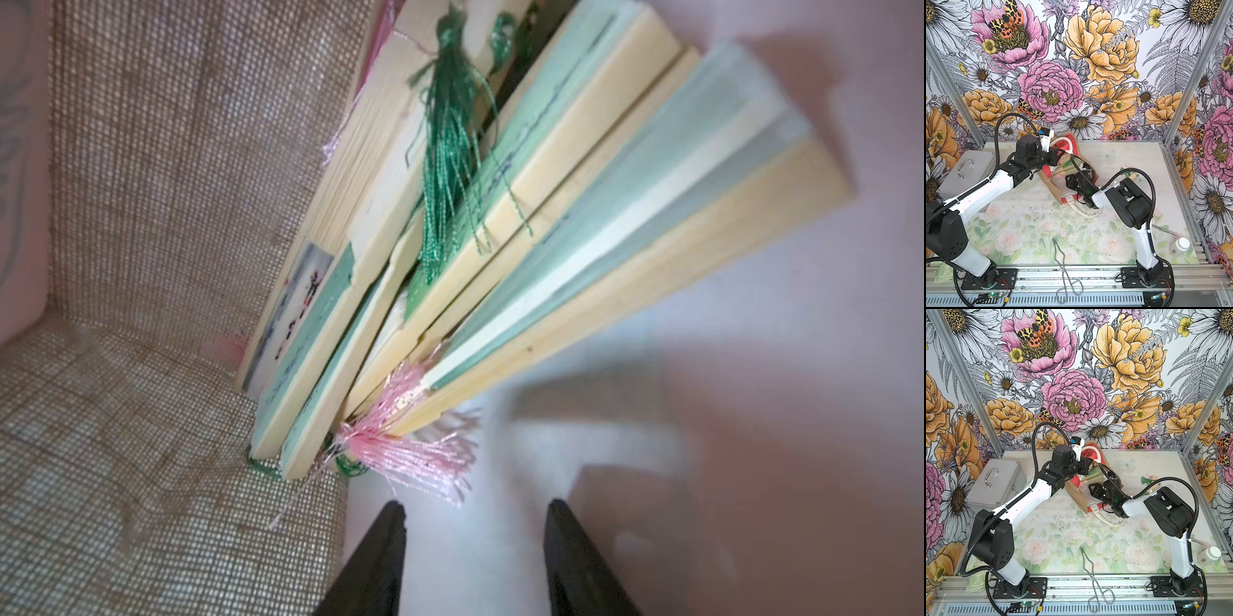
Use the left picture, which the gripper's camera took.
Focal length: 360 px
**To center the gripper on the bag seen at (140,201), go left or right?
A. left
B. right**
A.

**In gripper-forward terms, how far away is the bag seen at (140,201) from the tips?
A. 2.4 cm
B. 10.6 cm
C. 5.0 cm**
B.

